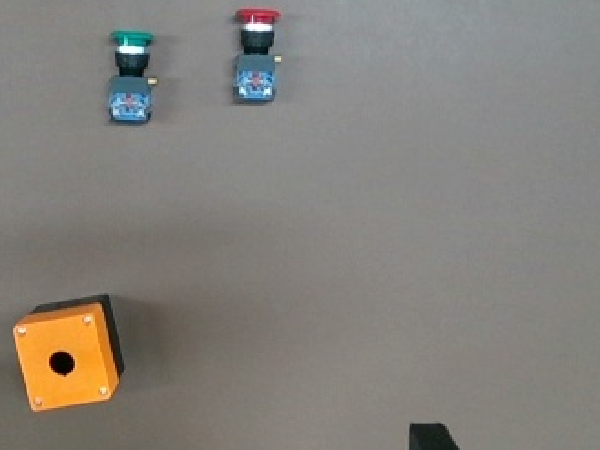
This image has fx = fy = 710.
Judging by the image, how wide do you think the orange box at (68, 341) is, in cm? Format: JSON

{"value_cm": 8.3}

